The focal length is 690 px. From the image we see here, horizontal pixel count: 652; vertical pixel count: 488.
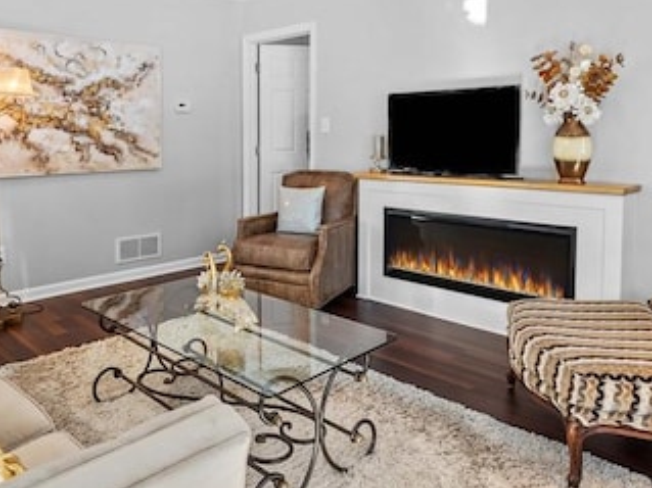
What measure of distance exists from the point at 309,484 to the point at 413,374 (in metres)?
1.32

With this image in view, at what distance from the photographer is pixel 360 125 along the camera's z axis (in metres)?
5.38

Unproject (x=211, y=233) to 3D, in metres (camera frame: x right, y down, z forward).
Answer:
(-1.05, -0.09, 6.21)

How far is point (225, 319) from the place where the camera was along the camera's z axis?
3.02 meters

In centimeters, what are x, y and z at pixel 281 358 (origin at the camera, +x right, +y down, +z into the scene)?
(-17, 43, 255)

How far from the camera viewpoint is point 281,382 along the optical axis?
229 centimetres

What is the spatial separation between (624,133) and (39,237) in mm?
3886

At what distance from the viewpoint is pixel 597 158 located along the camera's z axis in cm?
418

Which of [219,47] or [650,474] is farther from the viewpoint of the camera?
[219,47]

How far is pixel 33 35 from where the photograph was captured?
473 cm

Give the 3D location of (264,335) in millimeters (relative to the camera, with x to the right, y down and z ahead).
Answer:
(-261, 386, 2847)

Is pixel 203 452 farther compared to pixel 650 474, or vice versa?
pixel 650 474

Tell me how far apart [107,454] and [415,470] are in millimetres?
1715

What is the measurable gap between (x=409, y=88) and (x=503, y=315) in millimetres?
1712

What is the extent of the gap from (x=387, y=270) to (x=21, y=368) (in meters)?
2.60

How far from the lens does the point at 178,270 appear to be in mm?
5915

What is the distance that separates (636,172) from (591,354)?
1.85 metres

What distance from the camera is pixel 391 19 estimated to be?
507cm

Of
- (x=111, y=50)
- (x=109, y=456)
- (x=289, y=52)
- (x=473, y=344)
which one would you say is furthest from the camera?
(x=289, y=52)

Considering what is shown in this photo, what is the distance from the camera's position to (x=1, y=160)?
463 centimetres

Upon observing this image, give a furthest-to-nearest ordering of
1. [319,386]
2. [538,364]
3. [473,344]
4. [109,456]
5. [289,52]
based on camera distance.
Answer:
1. [289,52]
2. [473,344]
3. [319,386]
4. [538,364]
5. [109,456]

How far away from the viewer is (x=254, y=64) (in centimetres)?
624
